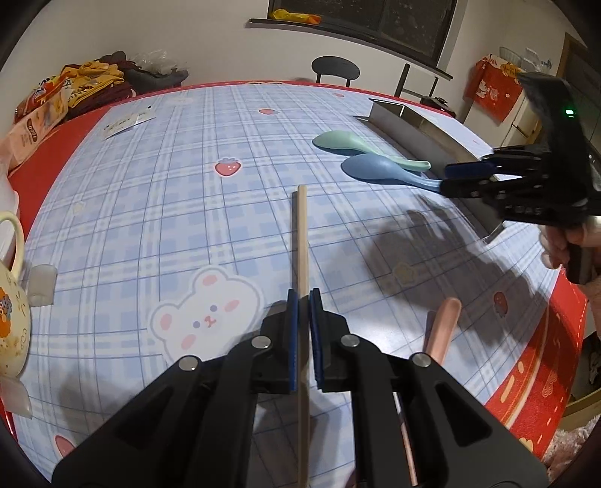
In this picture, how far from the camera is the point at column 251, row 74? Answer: around 37.7 inches
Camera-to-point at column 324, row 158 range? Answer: around 9.3 inches
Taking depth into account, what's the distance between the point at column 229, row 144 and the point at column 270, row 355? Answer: around 8.7 inches
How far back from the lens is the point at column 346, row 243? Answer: around 6.6 inches
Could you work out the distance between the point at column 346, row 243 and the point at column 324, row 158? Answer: around 4.5 inches
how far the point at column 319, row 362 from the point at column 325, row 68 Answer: around 48.5 inches
